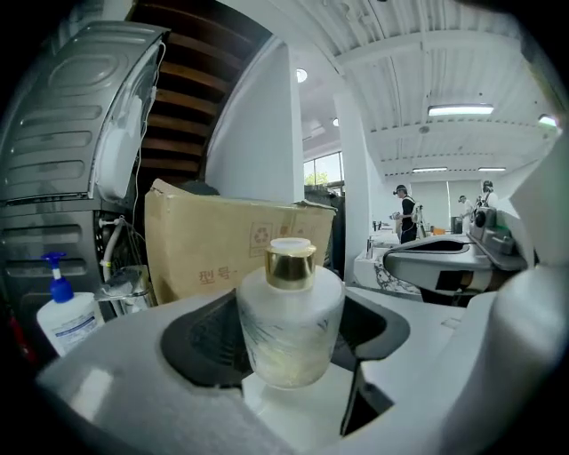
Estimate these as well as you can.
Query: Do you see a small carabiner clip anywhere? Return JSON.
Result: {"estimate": false}
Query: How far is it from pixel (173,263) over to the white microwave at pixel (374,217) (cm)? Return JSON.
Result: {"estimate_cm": null}
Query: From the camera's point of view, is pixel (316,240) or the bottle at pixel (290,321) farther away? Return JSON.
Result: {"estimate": "pixel (316,240)"}
